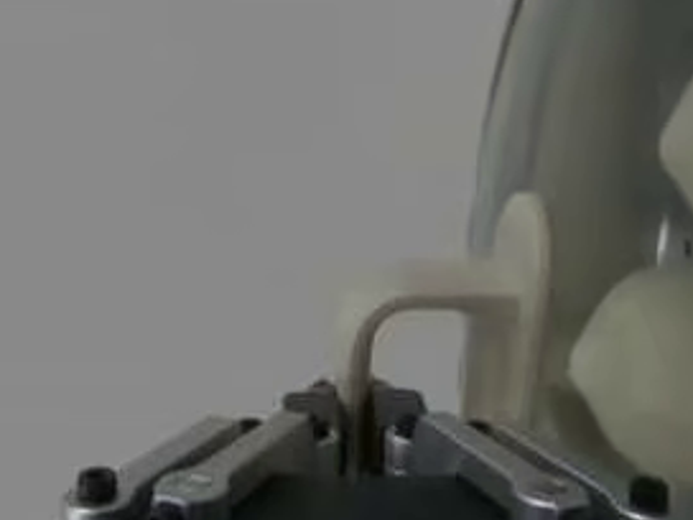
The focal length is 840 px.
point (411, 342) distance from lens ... 534 millimeters
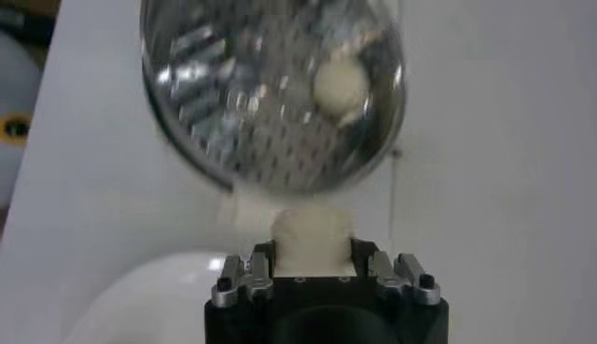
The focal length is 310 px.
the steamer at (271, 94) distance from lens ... 380 millimeters
